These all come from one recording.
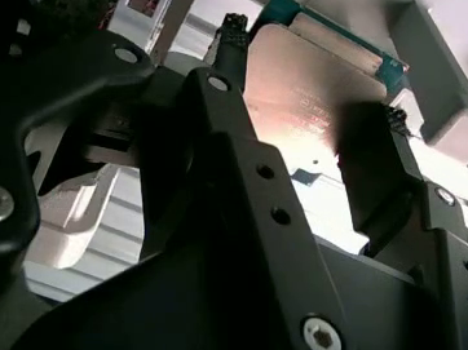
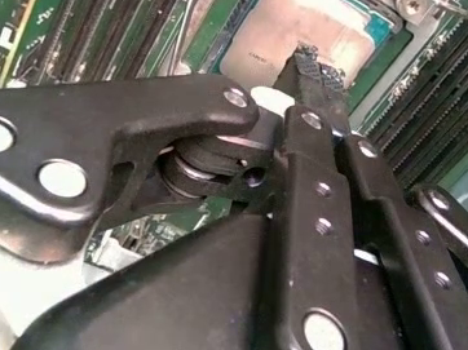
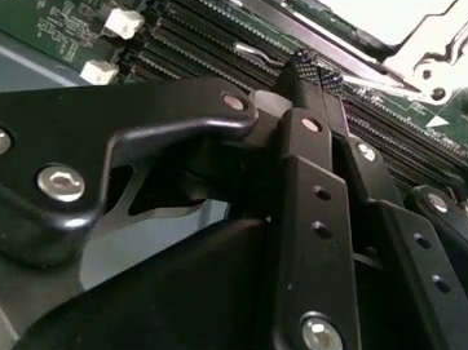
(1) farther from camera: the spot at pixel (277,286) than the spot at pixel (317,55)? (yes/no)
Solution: no
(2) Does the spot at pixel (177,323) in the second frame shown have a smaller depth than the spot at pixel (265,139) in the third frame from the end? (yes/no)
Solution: yes
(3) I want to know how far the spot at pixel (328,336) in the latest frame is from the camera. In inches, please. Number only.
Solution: 2.6
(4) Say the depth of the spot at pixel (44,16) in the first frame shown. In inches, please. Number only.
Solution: 13.7
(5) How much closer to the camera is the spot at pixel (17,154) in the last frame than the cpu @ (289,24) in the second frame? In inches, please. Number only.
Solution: 3.5
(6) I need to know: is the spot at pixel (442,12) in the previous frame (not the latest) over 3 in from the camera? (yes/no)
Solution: yes
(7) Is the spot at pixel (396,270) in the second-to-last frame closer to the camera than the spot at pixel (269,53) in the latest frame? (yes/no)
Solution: yes
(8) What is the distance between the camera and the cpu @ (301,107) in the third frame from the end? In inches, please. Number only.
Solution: 5.7
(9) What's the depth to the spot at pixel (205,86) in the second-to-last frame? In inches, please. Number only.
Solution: 4.3
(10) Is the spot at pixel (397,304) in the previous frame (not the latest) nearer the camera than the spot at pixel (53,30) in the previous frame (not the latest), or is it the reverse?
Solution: spot at pixel (397,304) in the previous frame (not the latest)
